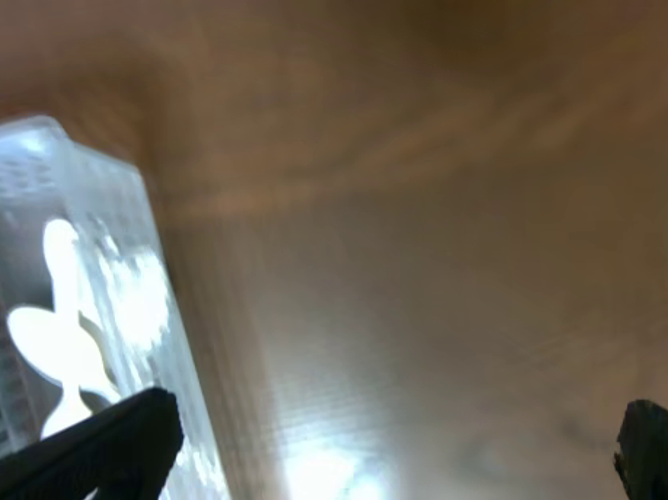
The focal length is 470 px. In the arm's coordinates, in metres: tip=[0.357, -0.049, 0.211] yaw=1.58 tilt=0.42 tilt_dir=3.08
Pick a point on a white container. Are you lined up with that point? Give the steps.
White container: pixel (16, 176)
Spot straight below the gripper: (386, 307)
Offset right in the image ≈ -0.210 m
Offset up in the image ≈ 0.078 m
Image right, in the arm's axes = (cos(yaw), sin(yaw)) = (cos(1.58), sin(1.58)) = (-0.009, 1.000)
Image up, in the arm's axes = (-sin(yaw), cos(yaw)) = (-1.000, -0.009)
Move = offset right * image right + offset up * image up = -0.210 * (-0.009, 1.000) + 0.078 * (-1.000, -0.009) = (-0.076, -0.211) m
New position = tip + move = (0.357, -0.049) + (-0.076, -0.211) = (0.281, -0.260) m
Distance to move = sqrt((-0.076)^2 + (-0.211)^2) = 0.224 m
Lined up (within 0.02 m)? 0.224 >= 0.02, so no
